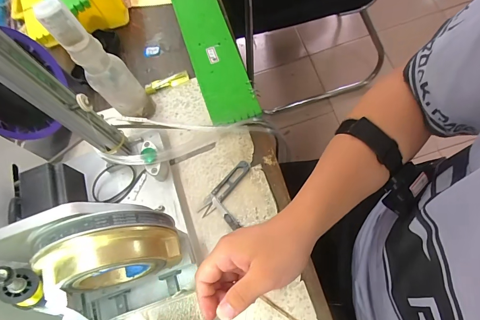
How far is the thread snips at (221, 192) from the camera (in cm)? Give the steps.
Edge pixels: (249, 162), (201, 215)
True size ≈ 10.6 cm
Size in the image = sqrt((249 - 201)^2 + (215 - 162)^2) = 72 px
Focal length ≈ 300 px
Depth = focal length * true size / size in the image = 300 * 10.6 / 72 = 44.2 cm
